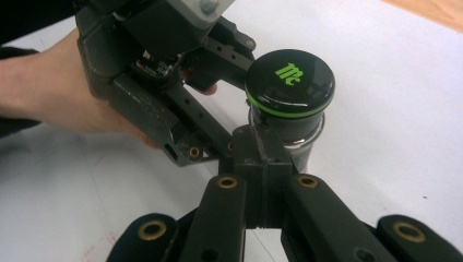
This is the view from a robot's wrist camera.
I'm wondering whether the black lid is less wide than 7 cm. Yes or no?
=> yes
